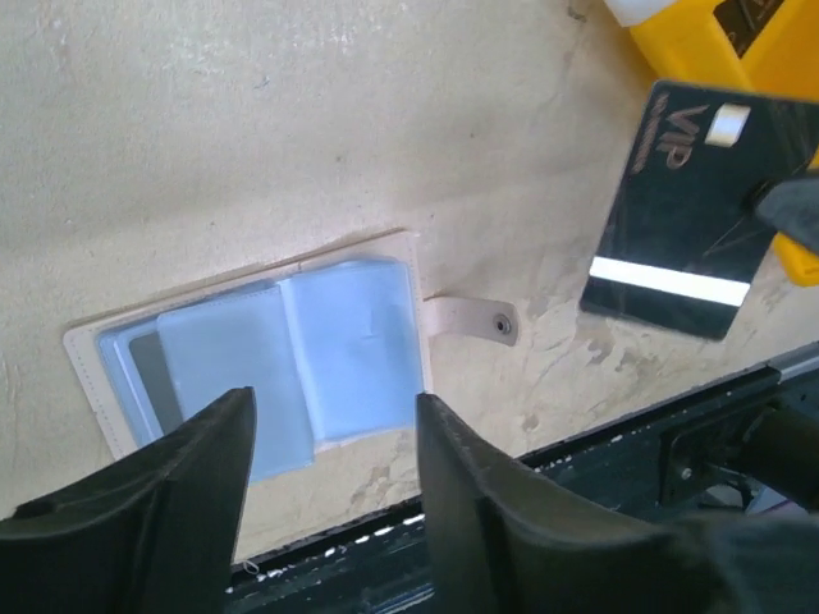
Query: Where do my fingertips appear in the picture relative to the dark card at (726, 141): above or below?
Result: below
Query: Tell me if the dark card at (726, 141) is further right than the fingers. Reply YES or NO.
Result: YES
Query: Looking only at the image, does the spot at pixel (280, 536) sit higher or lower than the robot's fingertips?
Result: lower
